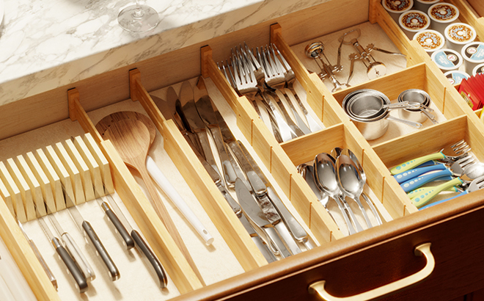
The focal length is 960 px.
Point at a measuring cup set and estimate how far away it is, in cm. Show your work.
Pixel: (380, 108)
Opposite edges: (345, 111), (431, 109)
Span in pixels = √((431 - 345)² + (111 - 109)²) = 86 px
True span ≈ 14.1 cm
Distance = focal length · true span / span in pixels = 960 · 14.1 / 86 = 157.4 cm
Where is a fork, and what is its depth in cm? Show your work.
Pixel: (259, 86)
Opposite edges: (236, 48), (290, 139)
Span in pixels = √((290 - 236)² + (139 - 48)²) = 106 px
True span ≈ 17.8 cm
Distance = focal length · true span / span in pixels = 960 · 17.8 / 106 = 161.2 cm
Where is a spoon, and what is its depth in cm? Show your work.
Pixel: (136, 158)
Opposite edges: (119, 120), (202, 282)
Span in pixels = √((202 - 119)² + (282 - 120)²) = 182 px
True span ≈ 28.5 cm
Distance = focal length · true span / span in pixels = 960 · 28.5 / 182 = 150.3 cm
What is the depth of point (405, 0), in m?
1.718
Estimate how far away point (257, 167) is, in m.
1.505
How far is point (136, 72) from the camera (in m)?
1.563
